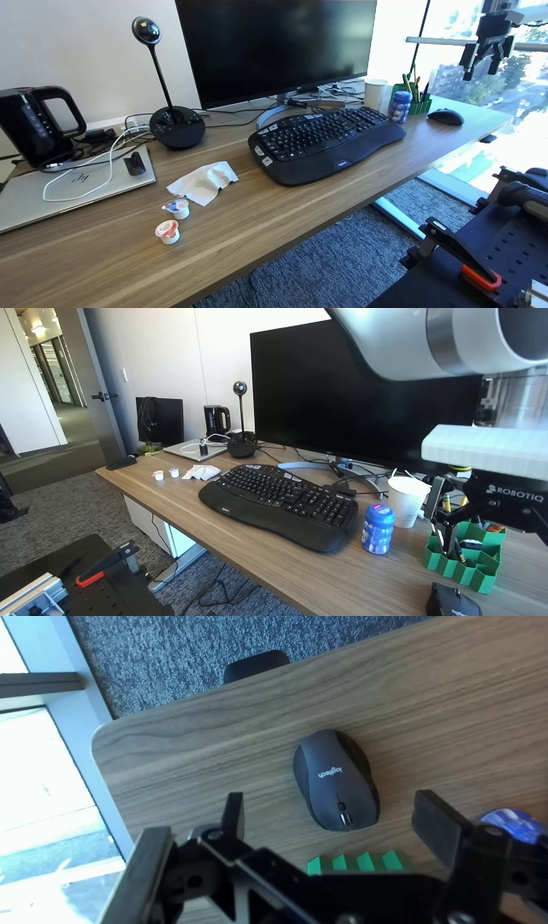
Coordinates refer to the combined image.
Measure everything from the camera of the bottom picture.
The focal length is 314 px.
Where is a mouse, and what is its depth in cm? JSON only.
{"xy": [336, 783], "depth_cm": 27.2}
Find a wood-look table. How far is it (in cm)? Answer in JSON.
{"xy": [193, 757], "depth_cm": 31.8}
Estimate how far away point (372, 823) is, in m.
0.295
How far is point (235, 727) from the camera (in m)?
0.305
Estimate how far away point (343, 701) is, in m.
0.288
